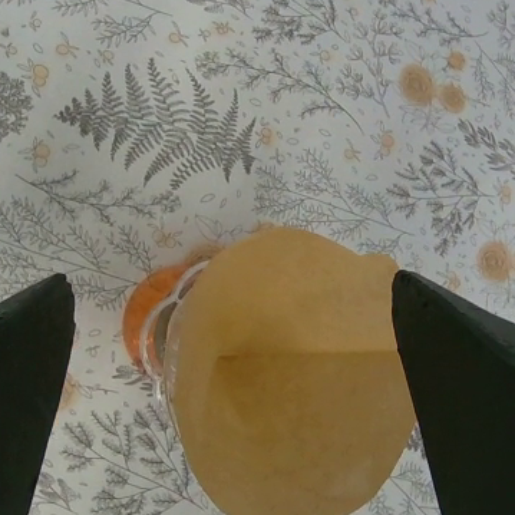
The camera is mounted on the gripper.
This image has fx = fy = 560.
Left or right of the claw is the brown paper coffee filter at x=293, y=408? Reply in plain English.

That's right.

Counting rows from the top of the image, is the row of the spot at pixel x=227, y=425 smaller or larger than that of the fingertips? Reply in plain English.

The row number is larger for the spot at pixel x=227, y=425.

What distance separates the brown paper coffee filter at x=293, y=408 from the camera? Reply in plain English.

Roughly 25 centimeters.

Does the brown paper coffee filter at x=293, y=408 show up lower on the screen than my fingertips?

Yes.

